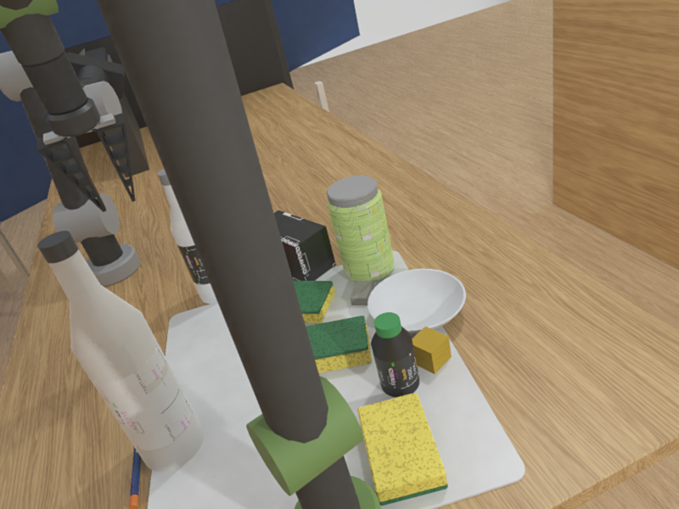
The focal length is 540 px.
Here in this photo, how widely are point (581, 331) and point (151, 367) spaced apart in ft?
1.692

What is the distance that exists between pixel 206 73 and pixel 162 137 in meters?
0.039

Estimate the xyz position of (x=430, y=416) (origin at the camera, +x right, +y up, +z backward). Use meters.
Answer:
(0.104, -0.185, -0.615)

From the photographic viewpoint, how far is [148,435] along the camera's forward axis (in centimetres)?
59.6

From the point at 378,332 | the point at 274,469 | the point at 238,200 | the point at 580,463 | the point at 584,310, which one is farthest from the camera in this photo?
the point at 584,310

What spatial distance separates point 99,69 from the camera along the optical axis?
1.071 metres

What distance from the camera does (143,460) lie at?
2.073ft

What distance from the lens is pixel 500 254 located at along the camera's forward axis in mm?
849

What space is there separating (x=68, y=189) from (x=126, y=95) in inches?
41.07

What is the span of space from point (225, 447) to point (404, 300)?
1.051ft

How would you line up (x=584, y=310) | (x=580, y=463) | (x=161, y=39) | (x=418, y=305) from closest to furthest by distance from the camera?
1. (x=161, y=39)
2. (x=580, y=463)
3. (x=584, y=310)
4. (x=418, y=305)

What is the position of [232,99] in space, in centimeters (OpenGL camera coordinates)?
(-5.2, 7.6, -26.5)

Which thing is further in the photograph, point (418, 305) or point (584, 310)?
point (418, 305)

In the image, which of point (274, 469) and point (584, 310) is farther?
point (584, 310)

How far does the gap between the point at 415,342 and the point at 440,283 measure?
0.146m

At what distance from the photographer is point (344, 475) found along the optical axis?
1.501ft

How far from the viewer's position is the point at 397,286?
31.63 inches

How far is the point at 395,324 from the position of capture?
60.5cm

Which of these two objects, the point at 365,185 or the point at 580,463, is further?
the point at 365,185

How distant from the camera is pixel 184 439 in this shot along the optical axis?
0.623 m

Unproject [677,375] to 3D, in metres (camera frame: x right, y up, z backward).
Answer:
(0.373, -0.133, -0.593)

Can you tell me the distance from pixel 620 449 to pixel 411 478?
21.1cm

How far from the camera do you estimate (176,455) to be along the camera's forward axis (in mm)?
622
